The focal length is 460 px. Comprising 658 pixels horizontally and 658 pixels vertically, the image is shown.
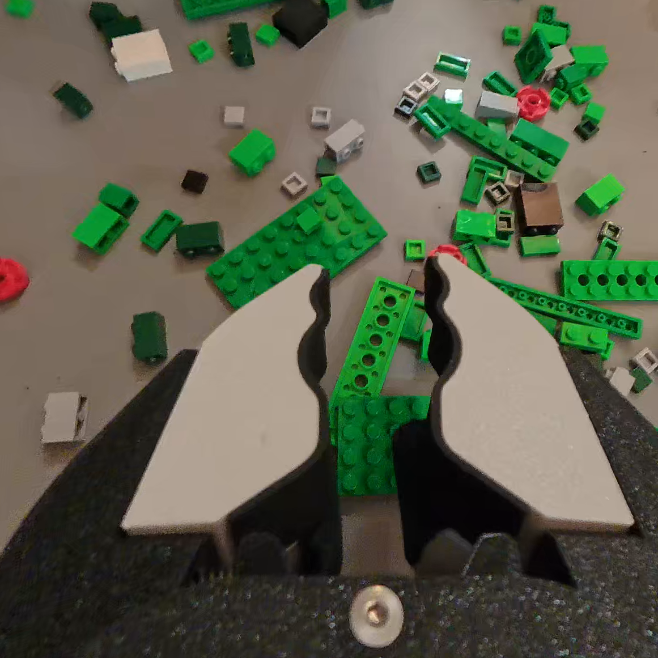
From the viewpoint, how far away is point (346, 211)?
18.1 cm

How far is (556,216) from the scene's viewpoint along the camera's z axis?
0.17m

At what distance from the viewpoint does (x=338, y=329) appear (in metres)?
0.18

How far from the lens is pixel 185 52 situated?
20.7 centimetres

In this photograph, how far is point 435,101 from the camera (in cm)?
19.0

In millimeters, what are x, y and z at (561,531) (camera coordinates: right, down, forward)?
(32, 27, 61)

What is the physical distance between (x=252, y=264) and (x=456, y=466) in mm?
129

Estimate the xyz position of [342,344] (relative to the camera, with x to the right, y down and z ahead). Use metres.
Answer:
(0.007, 0.005, 0.175)

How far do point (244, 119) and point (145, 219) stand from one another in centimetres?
6.0

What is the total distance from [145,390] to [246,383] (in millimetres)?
18

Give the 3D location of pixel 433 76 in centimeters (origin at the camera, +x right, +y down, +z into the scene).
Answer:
(4.9, -11.5, 19.6)

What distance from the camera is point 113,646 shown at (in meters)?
0.05

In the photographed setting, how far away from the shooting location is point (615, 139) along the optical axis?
18.8cm

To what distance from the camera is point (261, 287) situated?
6.91 inches

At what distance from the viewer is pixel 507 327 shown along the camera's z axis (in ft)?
0.31
